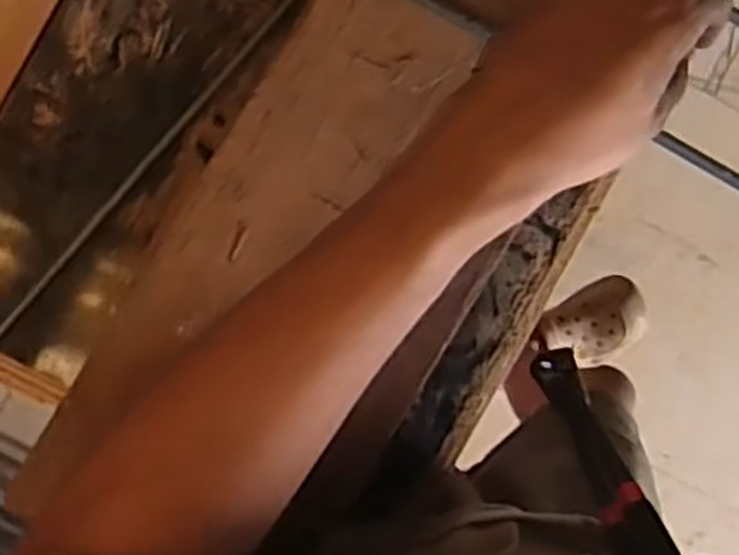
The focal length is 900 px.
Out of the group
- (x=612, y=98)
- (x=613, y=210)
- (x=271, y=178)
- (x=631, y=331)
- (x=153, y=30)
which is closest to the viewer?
(x=612, y=98)

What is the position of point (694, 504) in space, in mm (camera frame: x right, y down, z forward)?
(569, 390, 1601)

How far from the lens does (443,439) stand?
581mm

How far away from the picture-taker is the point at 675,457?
1591 mm

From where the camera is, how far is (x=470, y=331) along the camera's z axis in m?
0.576

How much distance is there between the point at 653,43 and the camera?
31.9 cm

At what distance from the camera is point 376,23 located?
0.386m

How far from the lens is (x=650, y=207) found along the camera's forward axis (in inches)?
58.92

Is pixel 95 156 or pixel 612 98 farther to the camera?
pixel 95 156

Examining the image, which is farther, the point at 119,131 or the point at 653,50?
the point at 119,131

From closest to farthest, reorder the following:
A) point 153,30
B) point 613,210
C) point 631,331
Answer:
point 153,30 < point 631,331 < point 613,210

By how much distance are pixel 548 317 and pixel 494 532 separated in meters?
0.835

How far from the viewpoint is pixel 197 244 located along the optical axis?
397 mm

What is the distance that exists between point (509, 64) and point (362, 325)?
0.110 m

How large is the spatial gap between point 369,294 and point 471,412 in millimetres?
274

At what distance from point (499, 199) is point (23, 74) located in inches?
13.13

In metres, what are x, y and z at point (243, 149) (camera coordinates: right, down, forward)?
(-0.054, -0.056, 0.392)

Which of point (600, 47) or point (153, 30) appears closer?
point (600, 47)

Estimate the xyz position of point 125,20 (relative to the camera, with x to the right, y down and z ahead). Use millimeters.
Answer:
(-141, -150, 519)

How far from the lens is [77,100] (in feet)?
1.736

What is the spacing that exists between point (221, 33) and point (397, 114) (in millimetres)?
181

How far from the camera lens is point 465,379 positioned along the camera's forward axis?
577 mm
